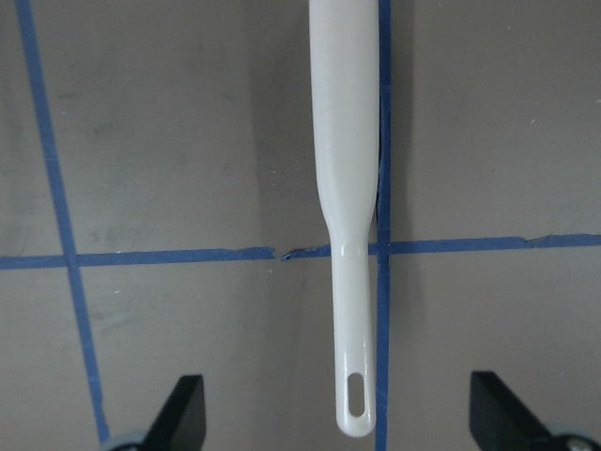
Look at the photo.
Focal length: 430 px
> I'd like the distance from the camera to the spot at x=471, y=301. (in cm) Number only.
34.6
> Tell me if the spot at x=561, y=413 is nearer to the camera than 22 centimeters.
no
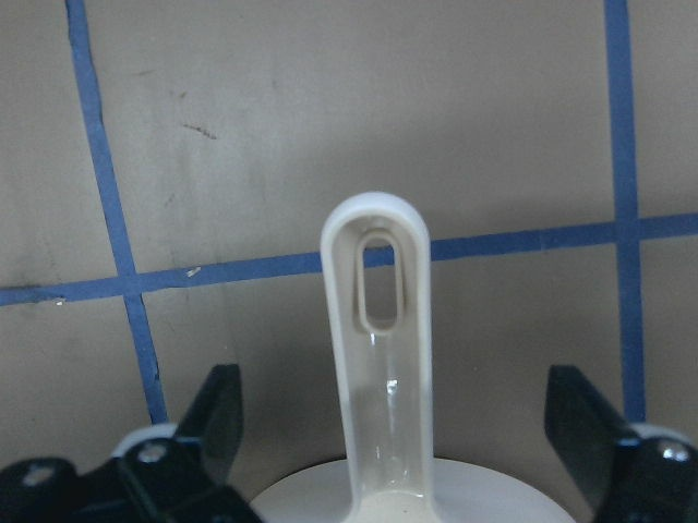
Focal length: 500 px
> I'd like the distance from the camera to the spot at x=591, y=161. (in cm) Number only.
22.2
> Tell me if the spot at x=627, y=181 is nearer to the camera than 10 centimeters.
no
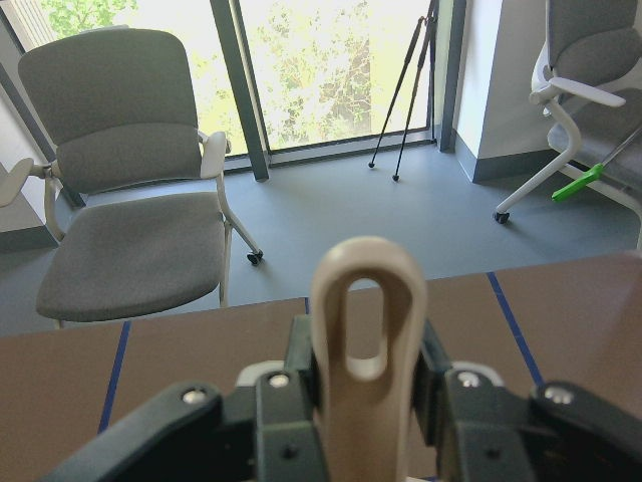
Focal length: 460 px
> I'd like the distance from the camera to the spot at x=106, y=317. (in cm) Number only.
111.2
> Tell me if the spot at x=393, y=16 is nearer to the camera than 300 centimeters.
yes
